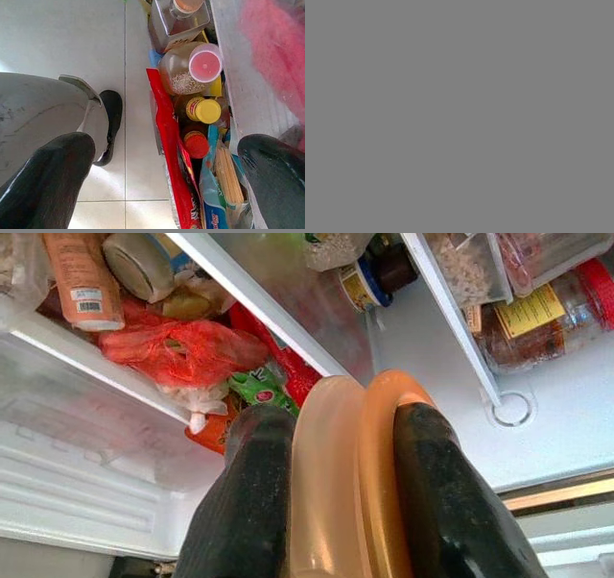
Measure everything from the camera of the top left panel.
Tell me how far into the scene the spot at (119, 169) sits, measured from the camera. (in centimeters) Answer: 66 centimeters
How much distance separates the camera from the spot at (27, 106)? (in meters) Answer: 0.13 meters
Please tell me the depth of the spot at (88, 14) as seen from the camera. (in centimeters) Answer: 59 centimeters
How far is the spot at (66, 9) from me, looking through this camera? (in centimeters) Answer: 58 centimeters
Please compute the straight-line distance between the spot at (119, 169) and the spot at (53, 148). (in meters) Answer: 0.60 meters
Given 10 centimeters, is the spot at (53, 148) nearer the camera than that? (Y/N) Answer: Y
